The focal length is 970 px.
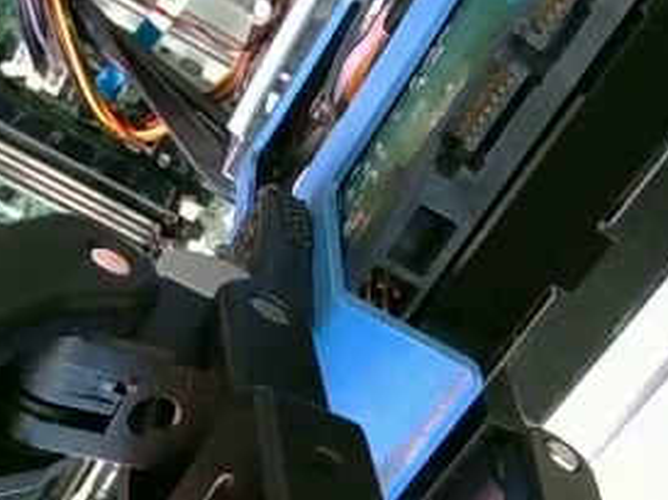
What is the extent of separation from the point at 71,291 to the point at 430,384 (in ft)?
0.178

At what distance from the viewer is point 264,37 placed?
292 millimetres

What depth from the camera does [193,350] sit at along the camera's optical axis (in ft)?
0.363

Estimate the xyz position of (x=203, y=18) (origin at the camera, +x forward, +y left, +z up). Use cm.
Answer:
(32.9, 4.4, 7.6)

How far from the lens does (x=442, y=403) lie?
0.133m

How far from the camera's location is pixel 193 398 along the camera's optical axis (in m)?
0.109

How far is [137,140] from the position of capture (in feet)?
1.142

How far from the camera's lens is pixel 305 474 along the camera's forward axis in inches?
3.38

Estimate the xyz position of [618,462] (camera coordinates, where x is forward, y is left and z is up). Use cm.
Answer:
(46.0, -13.6, -10.2)

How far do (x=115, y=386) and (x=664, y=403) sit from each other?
388 millimetres

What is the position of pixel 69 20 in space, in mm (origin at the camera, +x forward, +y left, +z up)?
(309, 83, 71)

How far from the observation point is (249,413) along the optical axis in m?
0.092

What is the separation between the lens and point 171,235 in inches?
14.87

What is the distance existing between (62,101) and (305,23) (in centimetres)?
16.4

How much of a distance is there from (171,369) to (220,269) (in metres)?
0.027

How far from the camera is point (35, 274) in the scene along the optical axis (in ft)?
0.328
